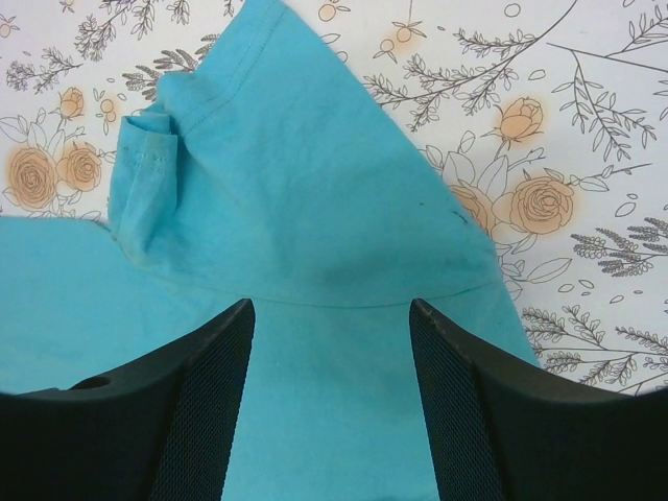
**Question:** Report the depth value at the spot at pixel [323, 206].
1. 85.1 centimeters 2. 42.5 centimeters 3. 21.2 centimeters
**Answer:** 3. 21.2 centimeters

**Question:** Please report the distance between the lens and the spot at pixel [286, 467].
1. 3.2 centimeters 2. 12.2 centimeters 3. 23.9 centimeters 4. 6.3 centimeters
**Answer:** 3. 23.9 centimeters

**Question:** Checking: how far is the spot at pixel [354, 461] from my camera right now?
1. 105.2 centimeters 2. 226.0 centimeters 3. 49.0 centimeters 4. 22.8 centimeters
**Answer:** 4. 22.8 centimeters

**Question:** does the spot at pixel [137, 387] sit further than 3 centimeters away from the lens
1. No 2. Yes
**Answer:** 2. Yes

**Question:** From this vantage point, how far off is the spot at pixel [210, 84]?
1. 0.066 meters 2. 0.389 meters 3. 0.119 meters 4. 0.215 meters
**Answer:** 4. 0.215 meters

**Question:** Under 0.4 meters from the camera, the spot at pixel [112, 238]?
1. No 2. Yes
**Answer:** 2. Yes

